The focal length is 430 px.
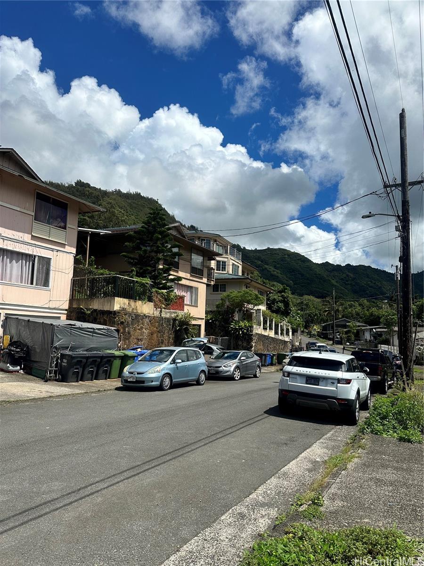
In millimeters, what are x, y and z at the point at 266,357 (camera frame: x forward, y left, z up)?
(33188, -4239, -5780)

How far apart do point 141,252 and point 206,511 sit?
80.9 feet

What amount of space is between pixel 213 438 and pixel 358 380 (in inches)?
174

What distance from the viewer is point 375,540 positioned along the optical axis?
3.63 meters

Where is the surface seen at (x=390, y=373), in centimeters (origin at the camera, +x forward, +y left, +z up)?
(1845, -772, -393)

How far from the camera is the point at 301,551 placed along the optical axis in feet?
11.4

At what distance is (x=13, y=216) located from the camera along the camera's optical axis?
19.6 m

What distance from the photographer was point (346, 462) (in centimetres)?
637

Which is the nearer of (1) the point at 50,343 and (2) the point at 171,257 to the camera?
(1) the point at 50,343

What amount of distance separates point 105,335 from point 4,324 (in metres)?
4.26

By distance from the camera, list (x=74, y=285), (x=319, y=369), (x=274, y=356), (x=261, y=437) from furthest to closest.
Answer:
(x=274, y=356), (x=74, y=285), (x=319, y=369), (x=261, y=437)

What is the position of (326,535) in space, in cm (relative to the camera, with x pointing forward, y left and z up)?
(378, -102, -223)

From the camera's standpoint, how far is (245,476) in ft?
19.1

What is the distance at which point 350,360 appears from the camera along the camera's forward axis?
10672 mm

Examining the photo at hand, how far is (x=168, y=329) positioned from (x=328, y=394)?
1585 cm

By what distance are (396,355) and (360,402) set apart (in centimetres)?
2002

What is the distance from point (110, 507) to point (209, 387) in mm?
12391

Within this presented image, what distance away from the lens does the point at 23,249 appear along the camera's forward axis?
1986 cm

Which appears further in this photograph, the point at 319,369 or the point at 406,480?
the point at 319,369

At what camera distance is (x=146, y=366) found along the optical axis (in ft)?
48.2

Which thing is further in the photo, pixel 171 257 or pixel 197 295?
pixel 197 295

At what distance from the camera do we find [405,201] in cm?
1678

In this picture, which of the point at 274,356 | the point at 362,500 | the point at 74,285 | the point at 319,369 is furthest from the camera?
the point at 274,356
